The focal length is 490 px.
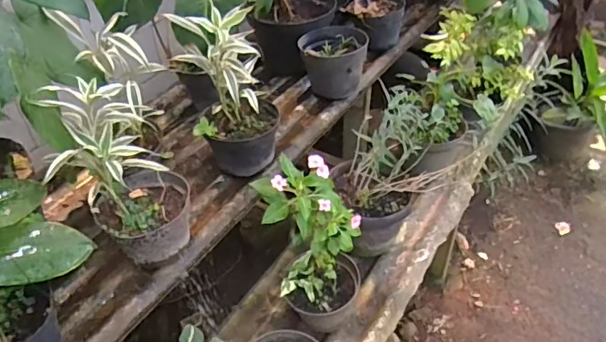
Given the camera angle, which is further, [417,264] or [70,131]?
[417,264]

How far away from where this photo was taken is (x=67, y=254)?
78.5 centimetres

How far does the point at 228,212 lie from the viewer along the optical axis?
1.09m

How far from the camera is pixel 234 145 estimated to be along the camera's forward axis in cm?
111.1

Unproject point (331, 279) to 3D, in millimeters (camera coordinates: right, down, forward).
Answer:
(65, 252, 1146)

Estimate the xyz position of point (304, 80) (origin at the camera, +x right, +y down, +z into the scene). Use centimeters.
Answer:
(0.5, -27.3, 149.5)

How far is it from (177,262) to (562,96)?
1878mm

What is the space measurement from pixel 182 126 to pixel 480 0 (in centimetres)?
122.5

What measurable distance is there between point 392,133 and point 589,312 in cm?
115.2

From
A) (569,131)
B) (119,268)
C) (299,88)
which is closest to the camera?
(119,268)

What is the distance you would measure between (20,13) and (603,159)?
243.5 cm

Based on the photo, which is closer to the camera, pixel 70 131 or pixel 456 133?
pixel 70 131

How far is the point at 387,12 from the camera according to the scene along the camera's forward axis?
157.9 cm

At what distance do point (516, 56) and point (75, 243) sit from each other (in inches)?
58.07

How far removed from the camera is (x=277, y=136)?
4.300 ft

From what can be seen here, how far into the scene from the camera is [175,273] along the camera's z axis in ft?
3.17

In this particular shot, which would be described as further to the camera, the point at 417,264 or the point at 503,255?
the point at 503,255

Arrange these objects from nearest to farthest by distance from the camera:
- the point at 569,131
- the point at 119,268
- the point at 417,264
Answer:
the point at 119,268
the point at 417,264
the point at 569,131

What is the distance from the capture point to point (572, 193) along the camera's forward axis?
86.72 inches

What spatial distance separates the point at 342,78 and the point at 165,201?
0.62 m

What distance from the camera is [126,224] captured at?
91.7cm

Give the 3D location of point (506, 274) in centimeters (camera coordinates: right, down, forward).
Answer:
(77.0, 39.1, 186.6)

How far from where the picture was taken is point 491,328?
1702mm
